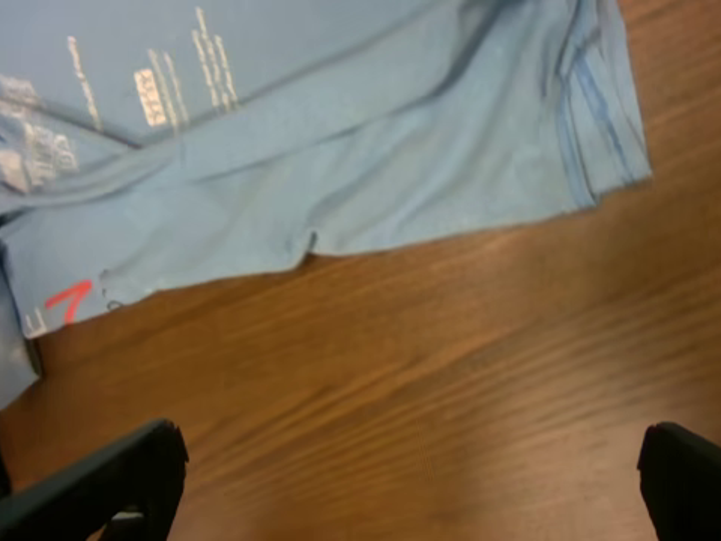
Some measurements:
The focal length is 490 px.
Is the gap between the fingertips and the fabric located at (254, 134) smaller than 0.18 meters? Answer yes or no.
no

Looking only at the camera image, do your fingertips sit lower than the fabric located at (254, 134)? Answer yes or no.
yes

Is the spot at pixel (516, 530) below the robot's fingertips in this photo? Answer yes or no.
yes

